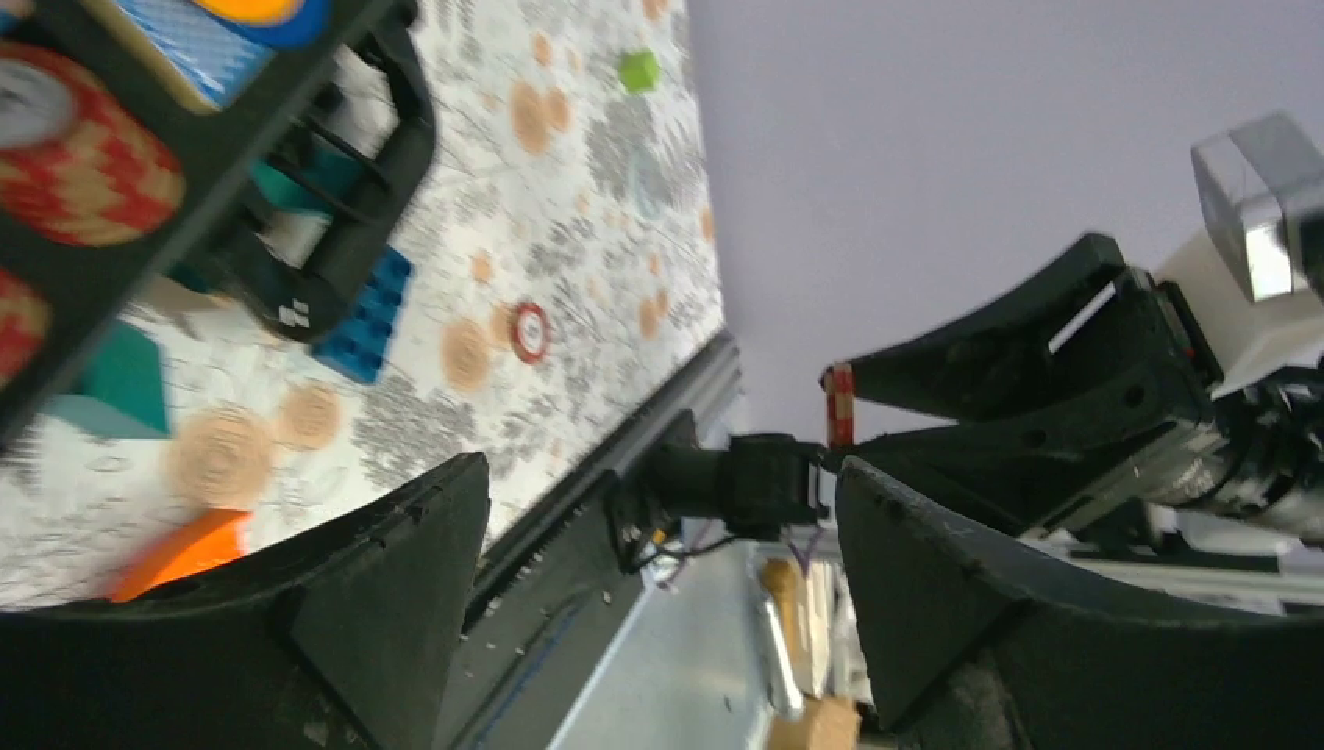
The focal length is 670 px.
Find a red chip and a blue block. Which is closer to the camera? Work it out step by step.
Red chip: pixel (531, 332), depth ≈ 43.4 cm
Blue block: pixel (352, 350), depth ≈ 28.6 cm
Comparison: 28.6 < 43.4
Answer: blue block
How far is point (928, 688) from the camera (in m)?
0.091
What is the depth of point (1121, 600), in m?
0.068
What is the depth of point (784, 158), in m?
0.775
